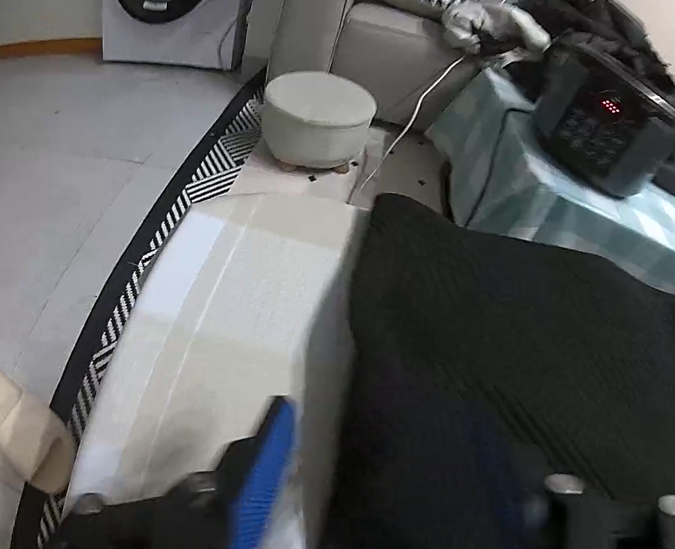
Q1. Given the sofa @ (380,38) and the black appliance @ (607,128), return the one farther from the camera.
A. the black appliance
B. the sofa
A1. B

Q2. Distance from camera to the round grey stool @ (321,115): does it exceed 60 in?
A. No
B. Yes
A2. A

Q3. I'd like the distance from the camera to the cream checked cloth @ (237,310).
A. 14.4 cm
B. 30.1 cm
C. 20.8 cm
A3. C

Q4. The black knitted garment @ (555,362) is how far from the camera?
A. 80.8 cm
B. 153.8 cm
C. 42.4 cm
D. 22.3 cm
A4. D

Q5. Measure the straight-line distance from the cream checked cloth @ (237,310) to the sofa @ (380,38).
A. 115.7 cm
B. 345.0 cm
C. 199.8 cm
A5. A

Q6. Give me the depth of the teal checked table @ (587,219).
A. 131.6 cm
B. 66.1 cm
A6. B

